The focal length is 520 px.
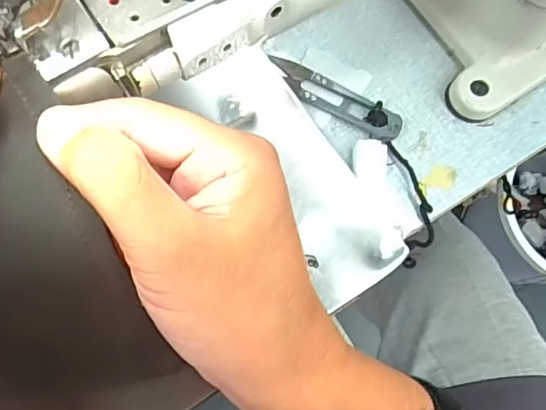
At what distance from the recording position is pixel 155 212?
0.159 meters

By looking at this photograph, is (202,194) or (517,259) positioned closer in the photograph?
(202,194)

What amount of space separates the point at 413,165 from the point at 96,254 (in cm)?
22.8

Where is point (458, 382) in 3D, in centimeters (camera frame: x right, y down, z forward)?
(15.2, 14.6, 42.6)

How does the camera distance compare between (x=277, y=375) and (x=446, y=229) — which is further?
(x=446, y=229)

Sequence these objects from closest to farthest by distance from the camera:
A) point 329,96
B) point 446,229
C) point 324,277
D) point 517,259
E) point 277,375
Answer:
point 277,375 < point 324,277 < point 329,96 < point 446,229 < point 517,259

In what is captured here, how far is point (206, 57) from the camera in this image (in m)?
0.215

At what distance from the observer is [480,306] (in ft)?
1.456

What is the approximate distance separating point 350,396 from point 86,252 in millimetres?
107

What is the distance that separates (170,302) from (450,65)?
284mm

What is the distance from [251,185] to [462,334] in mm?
330

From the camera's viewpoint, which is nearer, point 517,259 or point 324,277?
point 324,277

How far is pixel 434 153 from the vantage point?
1.143 feet

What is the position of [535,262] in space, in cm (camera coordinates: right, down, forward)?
(40.7, 9.0, 80.7)

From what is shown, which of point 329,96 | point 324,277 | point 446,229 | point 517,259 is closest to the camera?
point 324,277

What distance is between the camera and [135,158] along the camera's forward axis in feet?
0.537

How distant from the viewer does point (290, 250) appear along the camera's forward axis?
181 millimetres

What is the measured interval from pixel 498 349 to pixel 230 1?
1.189ft

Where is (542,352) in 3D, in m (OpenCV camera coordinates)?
(0.226, 0.123, 0.436)

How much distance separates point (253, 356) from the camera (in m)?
0.171

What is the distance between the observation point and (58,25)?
0.618ft

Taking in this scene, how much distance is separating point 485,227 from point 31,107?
2.662ft

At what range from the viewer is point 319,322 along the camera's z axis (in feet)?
0.618
